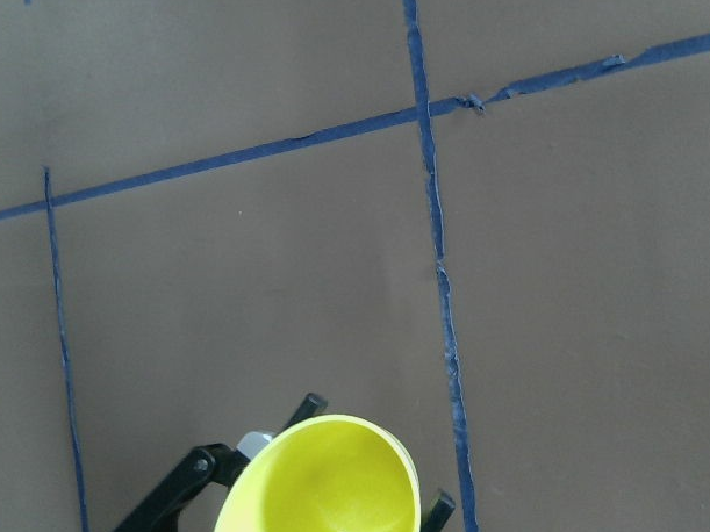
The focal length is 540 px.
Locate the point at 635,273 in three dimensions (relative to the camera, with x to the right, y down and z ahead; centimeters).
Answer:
(16.9, 0.5, 32.4)

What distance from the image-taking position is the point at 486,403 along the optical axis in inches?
14.44

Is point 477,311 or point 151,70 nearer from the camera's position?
point 477,311

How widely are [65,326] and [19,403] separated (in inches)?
4.75

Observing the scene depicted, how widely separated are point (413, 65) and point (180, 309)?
285 millimetres

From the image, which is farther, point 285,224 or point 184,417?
point 184,417

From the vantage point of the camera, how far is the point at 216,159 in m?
0.455

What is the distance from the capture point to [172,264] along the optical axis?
482 millimetres

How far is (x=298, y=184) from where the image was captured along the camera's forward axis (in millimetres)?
422

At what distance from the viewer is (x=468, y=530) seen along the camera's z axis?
376mm

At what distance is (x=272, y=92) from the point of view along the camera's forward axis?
16.86 inches

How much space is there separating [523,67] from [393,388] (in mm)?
238

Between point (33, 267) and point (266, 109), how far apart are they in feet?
1.064

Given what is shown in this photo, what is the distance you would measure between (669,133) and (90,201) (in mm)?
489

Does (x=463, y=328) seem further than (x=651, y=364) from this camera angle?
Yes

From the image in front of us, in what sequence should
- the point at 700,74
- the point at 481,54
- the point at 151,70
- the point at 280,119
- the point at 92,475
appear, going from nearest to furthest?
the point at 700,74
the point at 481,54
the point at 280,119
the point at 151,70
the point at 92,475

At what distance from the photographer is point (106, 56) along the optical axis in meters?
0.504

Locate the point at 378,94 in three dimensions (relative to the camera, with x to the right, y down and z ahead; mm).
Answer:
(17, -124, 390)

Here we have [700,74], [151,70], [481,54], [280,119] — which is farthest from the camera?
[151,70]

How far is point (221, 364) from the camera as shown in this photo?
46.3 cm

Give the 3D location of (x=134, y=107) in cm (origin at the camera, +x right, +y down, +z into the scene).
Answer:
(-20.2, -14.5, 49.2)

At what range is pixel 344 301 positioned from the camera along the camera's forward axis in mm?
410

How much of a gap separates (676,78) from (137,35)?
17.09 inches
